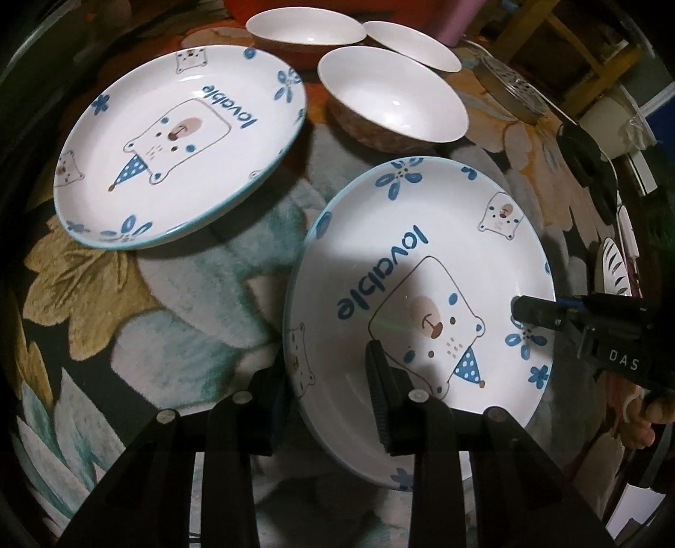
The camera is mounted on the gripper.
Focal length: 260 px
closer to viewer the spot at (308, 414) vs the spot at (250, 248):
the spot at (308, 414)
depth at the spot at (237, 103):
6.3 in
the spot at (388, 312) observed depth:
5.5 in
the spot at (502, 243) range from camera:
6.2 in
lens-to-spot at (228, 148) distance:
5.9 in
